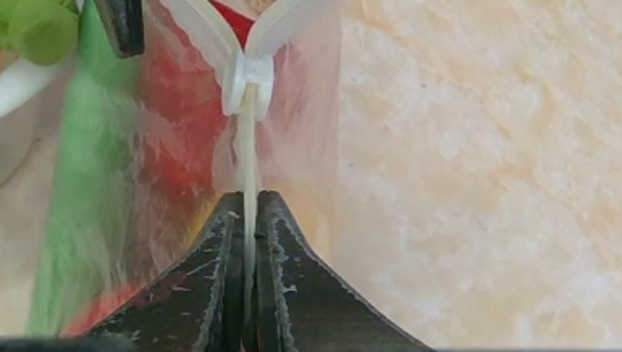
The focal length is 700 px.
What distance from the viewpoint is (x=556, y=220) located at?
49.5 centimetres

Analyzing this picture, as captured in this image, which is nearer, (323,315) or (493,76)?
(323,315)

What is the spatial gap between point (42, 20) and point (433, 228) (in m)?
0.30

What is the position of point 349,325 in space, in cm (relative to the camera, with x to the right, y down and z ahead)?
(0.4, 1.7, 8.5)

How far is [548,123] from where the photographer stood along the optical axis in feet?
1.73

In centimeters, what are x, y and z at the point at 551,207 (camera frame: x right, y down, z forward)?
(16.6, 2.1, 49.8)

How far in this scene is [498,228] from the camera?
1.565 feet

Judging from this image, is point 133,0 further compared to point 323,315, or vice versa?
point 133,0

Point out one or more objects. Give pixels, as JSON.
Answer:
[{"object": "zipper", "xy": [247, 142]}, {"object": "long green pod", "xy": [78, 171]}]

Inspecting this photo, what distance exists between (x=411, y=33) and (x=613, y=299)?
0.23 meters

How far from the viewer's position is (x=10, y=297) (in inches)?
14.33

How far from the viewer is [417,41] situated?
20.50 inches

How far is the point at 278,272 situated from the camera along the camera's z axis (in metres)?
0.10

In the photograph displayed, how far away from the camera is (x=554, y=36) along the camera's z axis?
0.57m

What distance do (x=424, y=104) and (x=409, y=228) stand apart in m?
0.10

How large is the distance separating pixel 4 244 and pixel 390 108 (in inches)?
10.32

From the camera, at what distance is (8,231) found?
37.6 cm

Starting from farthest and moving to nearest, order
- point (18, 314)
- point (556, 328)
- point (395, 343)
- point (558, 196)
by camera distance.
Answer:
point (558, 196)
point (556, 328)
point (18, 314)
point (395, 343)
